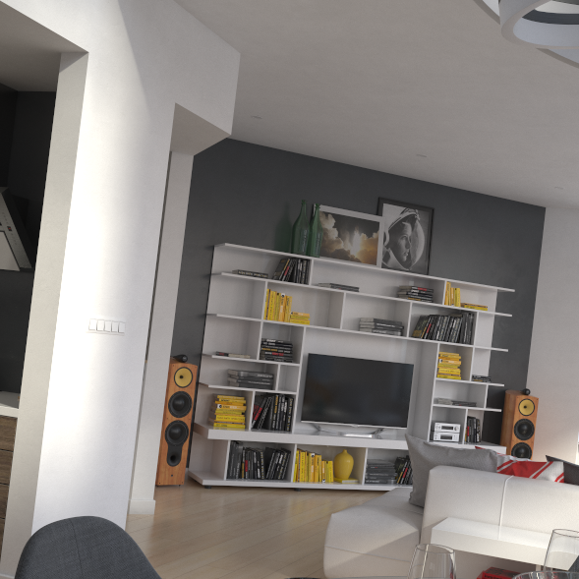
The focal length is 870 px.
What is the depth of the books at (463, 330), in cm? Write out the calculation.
Opposite edges: (463, 311), (463, 343)
Physical size ≈ 32.4 cm
Size in the image = 343 − 311 = 32 px
Depth = focal length × physical size ÷ size in the image = 870 × 32.4 ÷ 32 = 880.9 cm
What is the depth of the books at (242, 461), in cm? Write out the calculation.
Opposite edges: (243, 447), (241, 479)
Physical size ≈ 27.7 cm
Size in the image = √((243 − 241)² + (479 − 447)²) = 32 px
Depth = focal length × physical size ÷ size in the image = 870 × 27.7 ÷ 32 = 753.1 cm
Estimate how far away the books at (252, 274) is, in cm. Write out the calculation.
Opposite edges: (232, 271), (268, 276)
Physical size ≈ 32.0 cm
Size in the image = √((268 − 232)² + (276 − 271)²) = 36 px
Depth = focal length × physical size ÷ size in the image = 870 × 32.0 ÷ 36 = 773.3 cm
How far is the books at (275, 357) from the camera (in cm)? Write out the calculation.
Opposite edges: (259, 356), (293, 359)
Physical size ≈ 29.7 cm
Size in the image = √((293 − 259)² + (359 − 356)²) = 34 px
Depth = focal length × physical size ÷ size in the image = 870 × 29.7 ÷ 34 = 760.0 cm
